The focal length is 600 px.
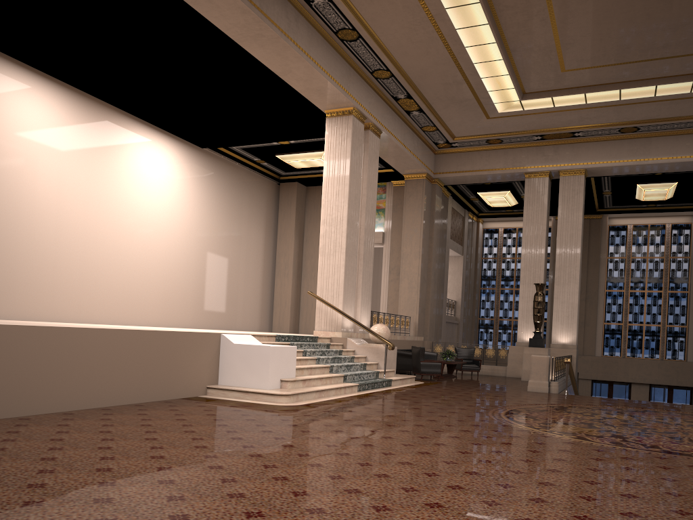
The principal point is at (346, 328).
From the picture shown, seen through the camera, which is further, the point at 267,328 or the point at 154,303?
the point at 267,328

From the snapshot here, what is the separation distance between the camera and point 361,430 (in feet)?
21.6

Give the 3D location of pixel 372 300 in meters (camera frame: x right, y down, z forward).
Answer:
(1.25, -1.32, 28.57)

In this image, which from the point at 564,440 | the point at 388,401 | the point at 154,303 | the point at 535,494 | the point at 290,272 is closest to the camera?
the point at 535,494

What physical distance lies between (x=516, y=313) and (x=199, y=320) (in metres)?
14.1

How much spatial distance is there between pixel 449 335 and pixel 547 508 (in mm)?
19451

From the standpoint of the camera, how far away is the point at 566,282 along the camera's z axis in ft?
58.9

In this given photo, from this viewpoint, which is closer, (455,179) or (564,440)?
(564,440)

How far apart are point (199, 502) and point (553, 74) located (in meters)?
13.9

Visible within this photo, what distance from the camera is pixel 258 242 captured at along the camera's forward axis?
816 inches

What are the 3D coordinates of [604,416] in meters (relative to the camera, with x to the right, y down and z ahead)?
(3.98, 1.36, 9.21)

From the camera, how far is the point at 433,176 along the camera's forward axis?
19.6 meters

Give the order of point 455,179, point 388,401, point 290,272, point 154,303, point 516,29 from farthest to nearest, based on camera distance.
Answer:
point 290,272
point 455,179
point 154,303
point 516,29
point 388,401

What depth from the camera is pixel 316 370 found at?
35.3 feet

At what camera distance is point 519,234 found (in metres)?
25.8

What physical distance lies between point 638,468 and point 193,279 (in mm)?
14542

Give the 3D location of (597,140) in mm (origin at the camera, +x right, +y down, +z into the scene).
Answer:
(7387, -5536, 17566)

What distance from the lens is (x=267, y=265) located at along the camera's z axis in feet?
69.9

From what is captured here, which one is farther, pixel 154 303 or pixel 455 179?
pixel 455 179

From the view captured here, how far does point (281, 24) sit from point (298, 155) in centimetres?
744

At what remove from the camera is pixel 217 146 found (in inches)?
690

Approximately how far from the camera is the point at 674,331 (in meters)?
23.2

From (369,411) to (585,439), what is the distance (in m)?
2.82
